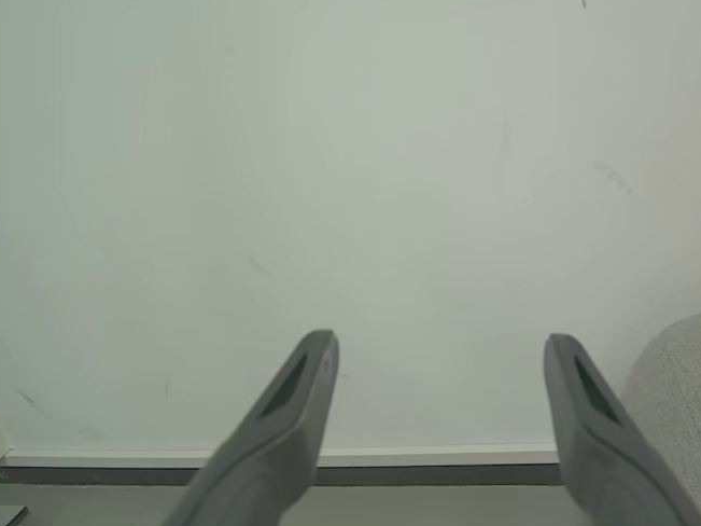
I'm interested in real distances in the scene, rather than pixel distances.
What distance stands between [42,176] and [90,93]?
143 mm

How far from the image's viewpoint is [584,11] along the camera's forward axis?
48.2 cm

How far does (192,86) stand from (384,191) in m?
0.24

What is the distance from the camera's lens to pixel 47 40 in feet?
2.17

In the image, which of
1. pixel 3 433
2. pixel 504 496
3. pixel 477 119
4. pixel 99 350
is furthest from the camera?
pixel 3 433

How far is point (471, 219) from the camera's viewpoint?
59.2cm

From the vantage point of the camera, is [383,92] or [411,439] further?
[411,439]

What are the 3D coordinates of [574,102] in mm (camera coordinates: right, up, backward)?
(221, 162, -513)

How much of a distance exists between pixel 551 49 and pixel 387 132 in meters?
0.19

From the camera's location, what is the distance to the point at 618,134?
20.07 inches

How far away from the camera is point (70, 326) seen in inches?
32.98

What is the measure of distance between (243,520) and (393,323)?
61.2cm

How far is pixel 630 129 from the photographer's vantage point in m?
0.50

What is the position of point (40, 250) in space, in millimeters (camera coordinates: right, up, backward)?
(-423, 14, -794)

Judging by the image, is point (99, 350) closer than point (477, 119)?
No

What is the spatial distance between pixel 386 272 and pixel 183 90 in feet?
0.98

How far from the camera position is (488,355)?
25.78 inches

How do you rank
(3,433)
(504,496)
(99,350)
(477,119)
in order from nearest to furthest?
(477,119) → (504,496) → (99,350) → (3,433)

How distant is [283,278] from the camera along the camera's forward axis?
0.70 metres

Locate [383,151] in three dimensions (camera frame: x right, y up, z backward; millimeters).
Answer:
(34, 122, -593)

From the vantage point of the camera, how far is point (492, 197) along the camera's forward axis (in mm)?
575

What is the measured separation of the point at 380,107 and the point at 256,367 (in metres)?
0.40

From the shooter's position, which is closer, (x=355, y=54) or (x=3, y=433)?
(x=355, y=54)
